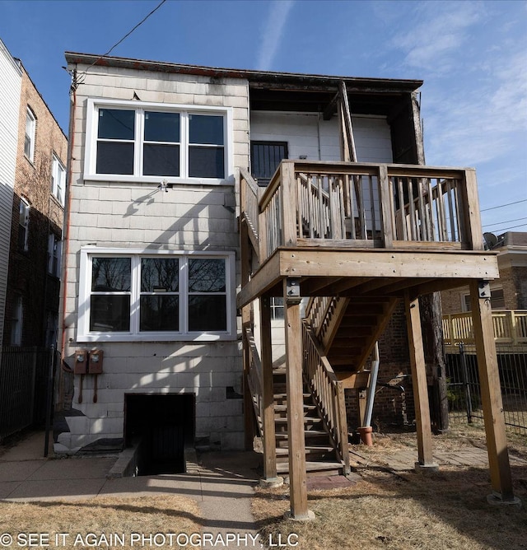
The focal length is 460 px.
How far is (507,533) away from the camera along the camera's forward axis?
450cm

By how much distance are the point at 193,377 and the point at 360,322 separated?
3.40 meters

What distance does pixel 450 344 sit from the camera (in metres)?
17.6

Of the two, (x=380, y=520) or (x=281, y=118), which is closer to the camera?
(x=380, y=520)

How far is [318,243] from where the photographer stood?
17.7ft

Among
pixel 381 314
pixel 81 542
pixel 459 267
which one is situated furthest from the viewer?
pixel 381 314

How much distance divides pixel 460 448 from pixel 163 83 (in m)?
9.51

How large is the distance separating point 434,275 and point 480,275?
643mm

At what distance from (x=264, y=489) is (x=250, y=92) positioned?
8564 millimetres

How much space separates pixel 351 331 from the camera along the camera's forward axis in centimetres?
867

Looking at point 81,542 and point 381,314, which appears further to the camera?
point 381,314

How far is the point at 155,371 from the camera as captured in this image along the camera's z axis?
29.1 feet

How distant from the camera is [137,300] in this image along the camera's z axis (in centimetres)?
919

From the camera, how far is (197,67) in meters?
10.0

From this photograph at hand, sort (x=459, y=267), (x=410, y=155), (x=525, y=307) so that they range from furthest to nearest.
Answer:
(x=525, y=307)
(x=410, y=155)
(x=459, y=267)

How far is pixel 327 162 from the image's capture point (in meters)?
5.65

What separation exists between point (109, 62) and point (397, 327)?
8716mm

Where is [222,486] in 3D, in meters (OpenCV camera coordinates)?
(-0.57, 2.93, 6.35)

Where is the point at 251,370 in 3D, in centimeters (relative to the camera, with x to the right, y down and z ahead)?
(-22, 172, 826)

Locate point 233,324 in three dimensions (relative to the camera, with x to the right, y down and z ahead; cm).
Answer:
(-61, 101, 926)

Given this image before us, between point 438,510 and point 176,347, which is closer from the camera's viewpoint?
point 438,510

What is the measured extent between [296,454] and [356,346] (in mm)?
4410

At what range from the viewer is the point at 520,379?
1669 centimetres
